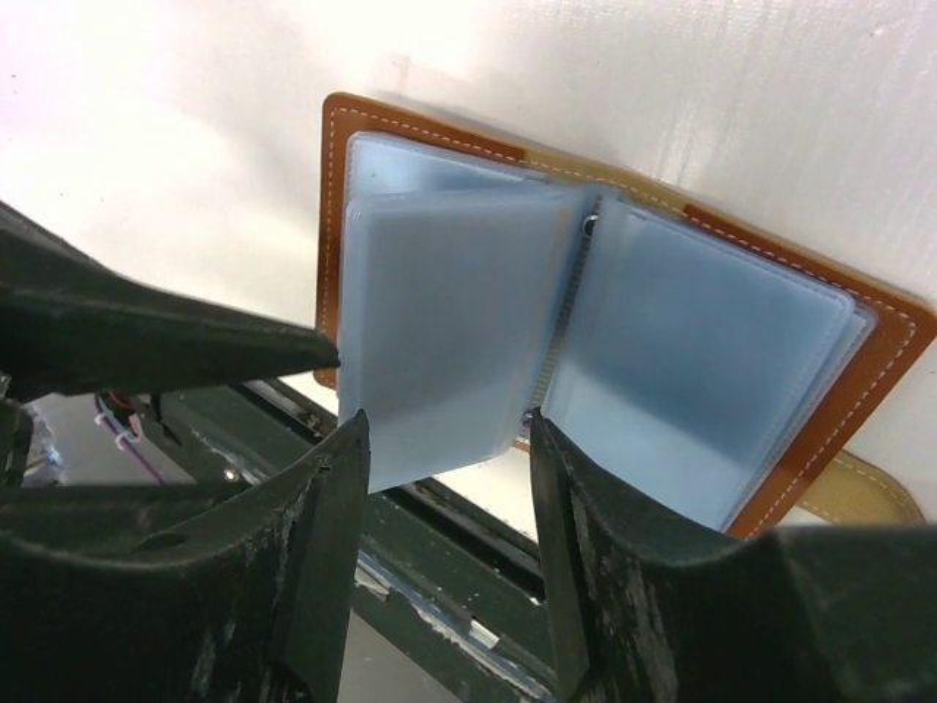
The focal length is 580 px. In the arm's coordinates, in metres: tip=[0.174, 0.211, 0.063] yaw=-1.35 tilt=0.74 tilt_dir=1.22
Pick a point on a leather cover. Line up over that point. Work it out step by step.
Leather cover: pixel (905, 328)
Going straight down, the gripper lands at: (511, 384)
Gap right in the picture ≈ 0.086 m
Gap up in the picture ≈ 0.035 m
Picture right, in the arm's axes = (cos(yaw), sin(yaw)) = (cos(-1.35), sin(-1.35)) = (0.219, -0.976)
Picture up, in the arm's axes = (-sin(yaw), cos(yaw)) = (0.976, 0.219)
Move = gap right × picture right + gap up × picture up = 0.086 × (0.219, -0.976) + 0.035 × (0.976, 0.219) = (0.053, -0.076) m
Goal = tip + move = (0.174, 0.211) + (0.053, -0.076) = (0.227, 0.135) m
Length of the move = √(0.053² + (-0.076)²) = 0.093 m
Already lined up (within 0.02 m)? 0.093 ≥ 0.02, so no
